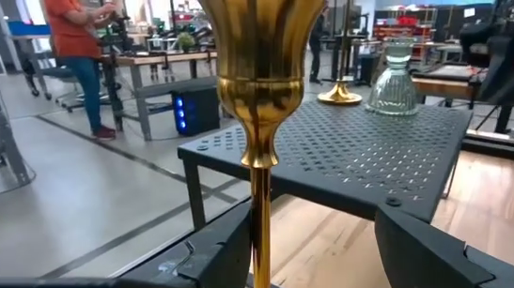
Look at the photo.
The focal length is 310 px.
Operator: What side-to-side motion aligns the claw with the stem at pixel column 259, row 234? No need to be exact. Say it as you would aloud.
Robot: Two centimetres to the left
